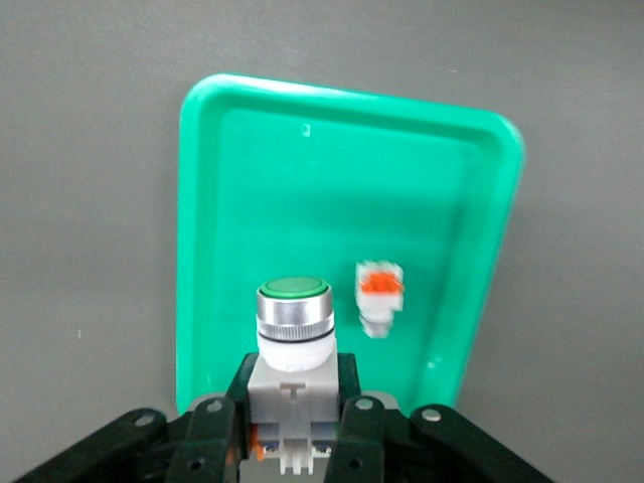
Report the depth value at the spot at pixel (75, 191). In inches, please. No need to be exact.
13 in

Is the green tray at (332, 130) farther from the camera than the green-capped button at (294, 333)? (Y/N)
Y

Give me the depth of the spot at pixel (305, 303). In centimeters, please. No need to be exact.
14 cm

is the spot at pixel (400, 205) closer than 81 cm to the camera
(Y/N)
Y

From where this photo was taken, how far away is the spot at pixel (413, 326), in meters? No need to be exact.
0.38 m

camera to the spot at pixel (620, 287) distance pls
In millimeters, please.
367 mm

